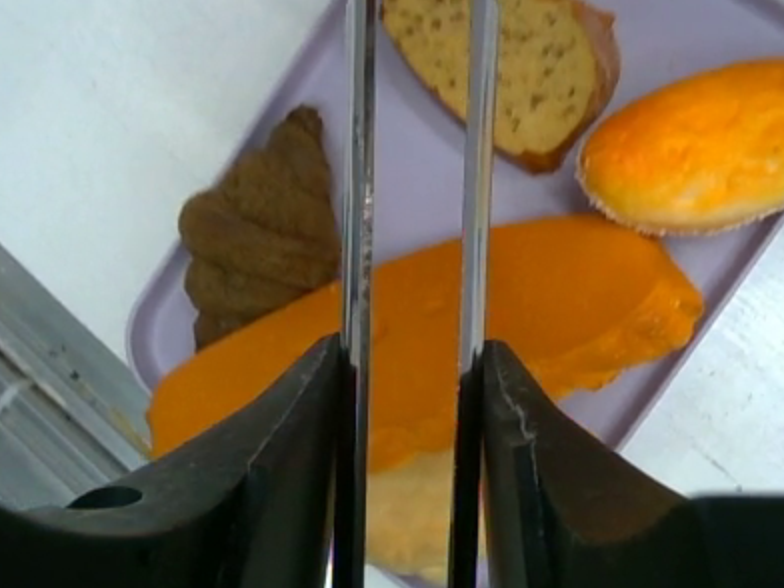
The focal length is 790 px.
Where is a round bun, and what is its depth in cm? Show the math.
Position in the image: (723, 149)
Endpoints: (697, 74), (751, 218)
Size in pixels = sqrt((751 - 697)^2 + (218 - 74)^2) = 154 px
Actual size ≈ 5.9 cm
Depth = focal length * actual size / size in pixels = 790 * 5.9 / 154 = 30.3 cm
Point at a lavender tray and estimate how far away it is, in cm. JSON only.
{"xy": [689, 19], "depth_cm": 34.6}
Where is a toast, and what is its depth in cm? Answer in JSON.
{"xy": [559, 51], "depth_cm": 33.3}
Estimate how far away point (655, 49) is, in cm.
34.8
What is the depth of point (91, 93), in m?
0.39
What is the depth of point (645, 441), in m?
0.35
